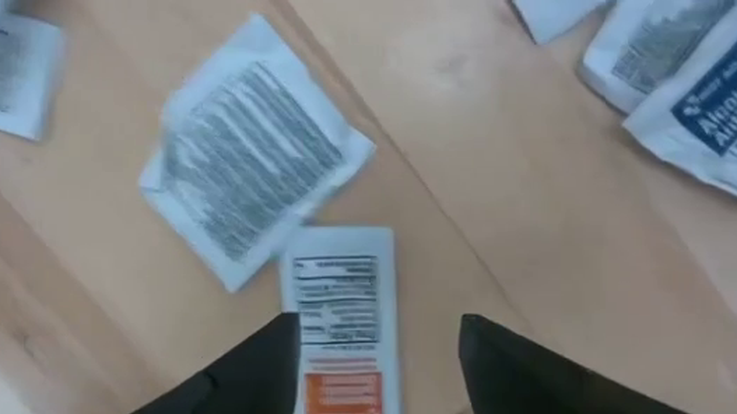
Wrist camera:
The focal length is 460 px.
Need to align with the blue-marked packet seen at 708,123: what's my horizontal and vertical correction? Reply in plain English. Roughly 7.7 cm right and 4.7 cm up.
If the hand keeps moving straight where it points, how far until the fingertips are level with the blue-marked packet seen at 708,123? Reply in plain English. Roughly 1.5 cm.
